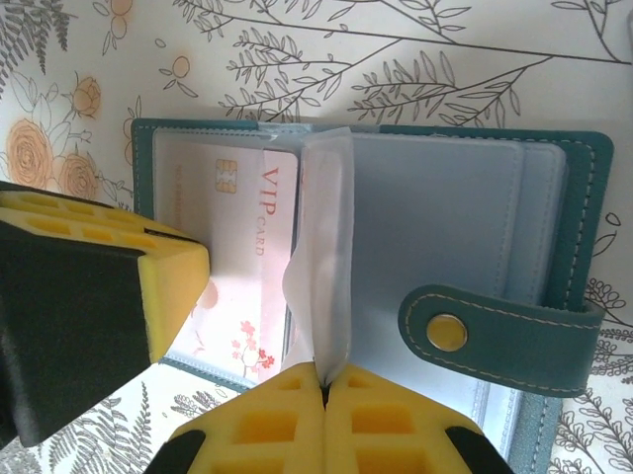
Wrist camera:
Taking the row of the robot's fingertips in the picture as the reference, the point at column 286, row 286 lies above it.
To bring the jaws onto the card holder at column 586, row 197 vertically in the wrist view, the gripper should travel 4 cm up.
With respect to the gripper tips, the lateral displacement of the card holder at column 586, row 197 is 7 cm to the right.
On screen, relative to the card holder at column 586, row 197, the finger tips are lower.
